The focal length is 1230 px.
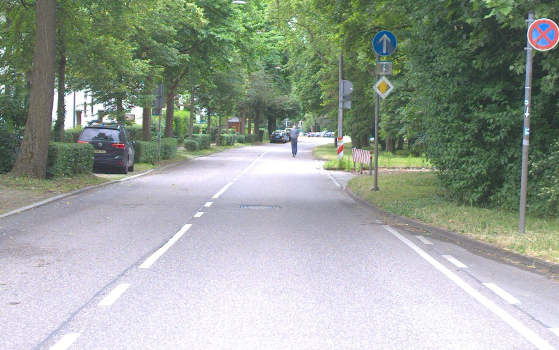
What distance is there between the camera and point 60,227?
65.2 ft

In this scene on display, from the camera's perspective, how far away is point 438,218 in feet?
66.6

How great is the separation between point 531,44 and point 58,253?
8589 millimetres

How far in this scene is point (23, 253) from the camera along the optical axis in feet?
51.2

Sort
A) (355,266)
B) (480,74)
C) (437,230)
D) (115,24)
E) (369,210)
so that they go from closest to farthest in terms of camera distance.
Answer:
1. (355,266)
2. (437,230)
3. (480,74)
4. (369,210)
5. (115,24)

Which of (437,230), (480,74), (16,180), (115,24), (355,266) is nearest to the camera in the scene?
(355,266)

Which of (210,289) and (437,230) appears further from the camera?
(437,230)

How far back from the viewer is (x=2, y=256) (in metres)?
15.3

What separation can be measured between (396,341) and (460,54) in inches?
488

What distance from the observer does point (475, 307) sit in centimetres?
1119

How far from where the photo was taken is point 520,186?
66.2 feet

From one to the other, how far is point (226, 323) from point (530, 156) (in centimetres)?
1089

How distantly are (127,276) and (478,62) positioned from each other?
31.6ft

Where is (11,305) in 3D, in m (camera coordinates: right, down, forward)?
(-2.39, 1.16, 10.96)

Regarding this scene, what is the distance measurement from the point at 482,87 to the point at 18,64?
57.9 feet

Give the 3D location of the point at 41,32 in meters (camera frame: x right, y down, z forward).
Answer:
(-6.77, -4.01, 34.82)

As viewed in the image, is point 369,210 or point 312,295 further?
point 369,210

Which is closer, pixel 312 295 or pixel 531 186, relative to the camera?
pixel 312 295

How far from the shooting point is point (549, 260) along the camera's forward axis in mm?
14647

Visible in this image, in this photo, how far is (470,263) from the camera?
1516 centimetres

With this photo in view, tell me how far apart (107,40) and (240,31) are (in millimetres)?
18847

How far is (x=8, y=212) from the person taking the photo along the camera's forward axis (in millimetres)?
22798

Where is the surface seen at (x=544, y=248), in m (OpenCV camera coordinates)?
(3.29, 0.91, 15.27)
